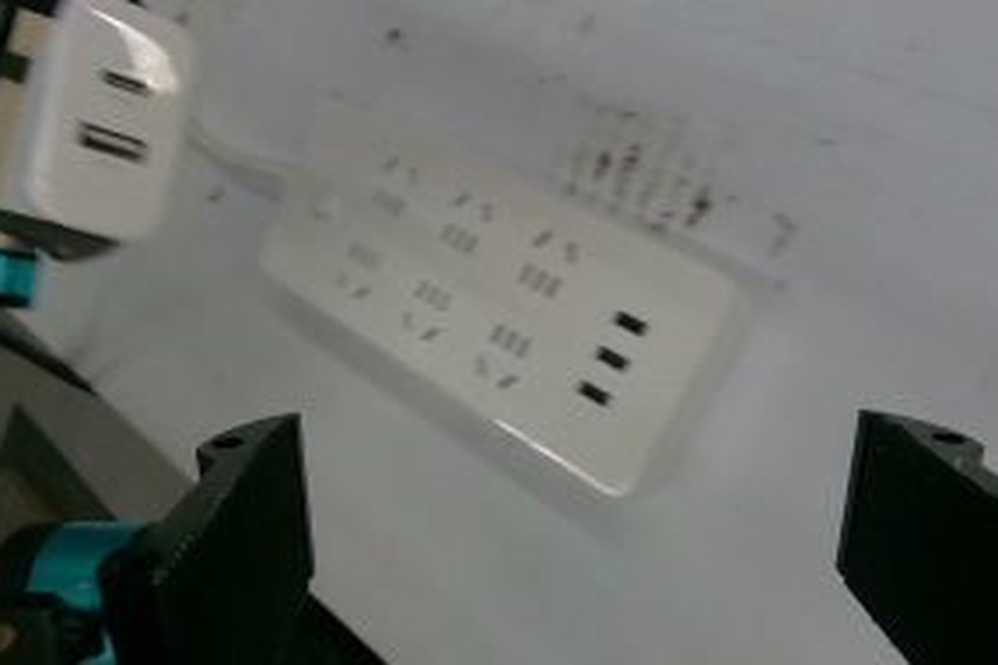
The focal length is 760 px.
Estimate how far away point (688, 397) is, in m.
0.26
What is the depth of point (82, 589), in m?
0.07
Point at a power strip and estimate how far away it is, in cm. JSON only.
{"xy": [555, 320], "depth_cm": 28.3}
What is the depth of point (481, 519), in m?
0.33
